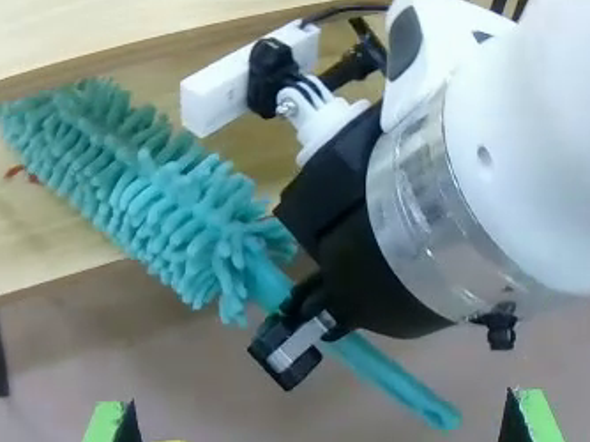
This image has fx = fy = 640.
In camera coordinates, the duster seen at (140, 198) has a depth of 15 inches.
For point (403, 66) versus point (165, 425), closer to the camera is point (403, 66).
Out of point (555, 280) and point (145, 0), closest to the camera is point (555, 280).
